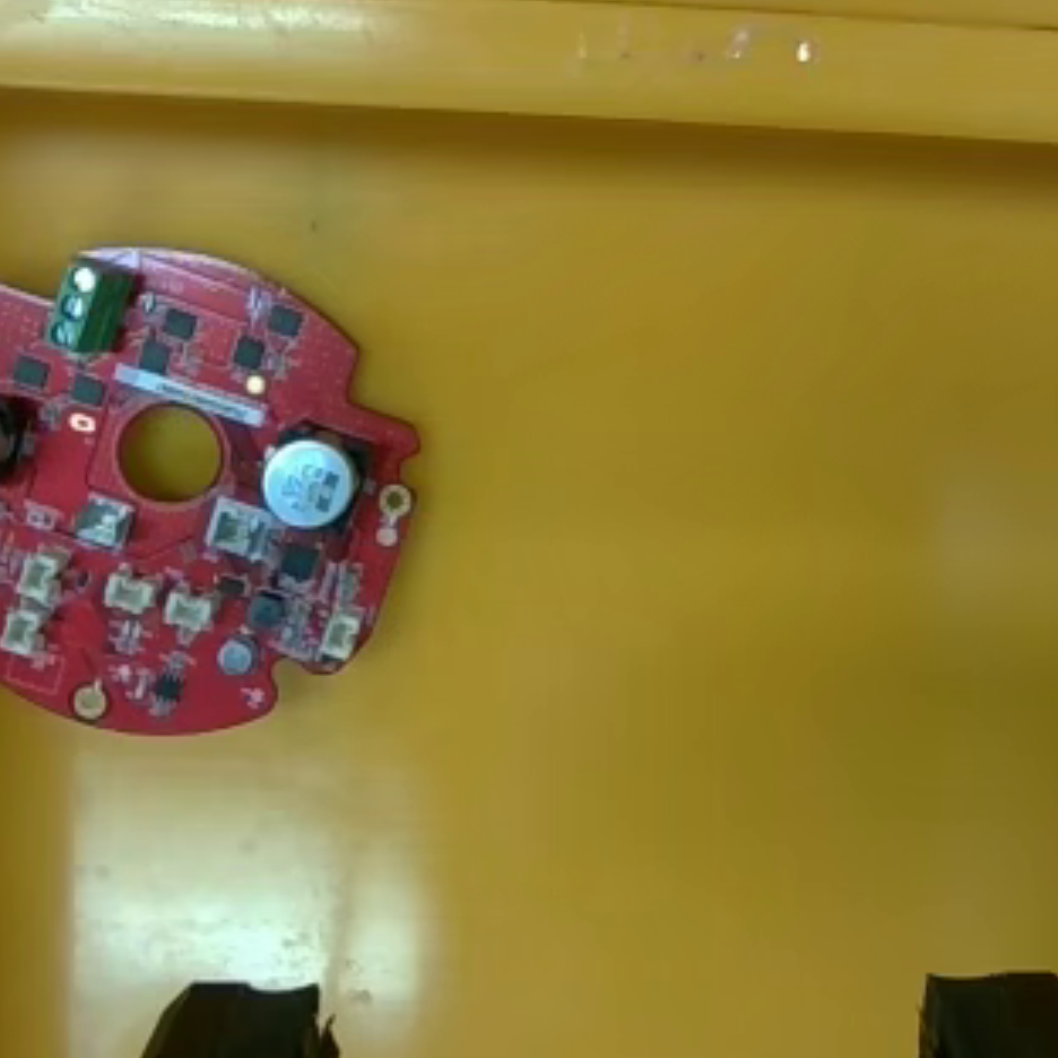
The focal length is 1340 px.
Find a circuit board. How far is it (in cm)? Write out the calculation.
Location: (59, 578)
Edges: (67, 713), (233, 265)
Span in the image = √((233 − 67)² + (713 − 265)²) = 478 px
Physical span ≈ 9.1 cm
Distance from the camera = focal length × physical span ÷ span in the image = 1340 × 9.1 ÷ 478 = 25.5 cm
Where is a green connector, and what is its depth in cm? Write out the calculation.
Location: (93, 306)
Edges: (70, 352), (108, 265)
Span in the image = √((108 − 70)² + (352 − 265)²) = 95 px
Physical span ≈ 1.7 cm
Distance from the camera = focal length × physical span ÷ span in the image = 1340 × 1.7 ÷ 95 = 24.0 cm
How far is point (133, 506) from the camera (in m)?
0.249
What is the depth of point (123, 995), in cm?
28.8
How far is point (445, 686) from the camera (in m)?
0.271
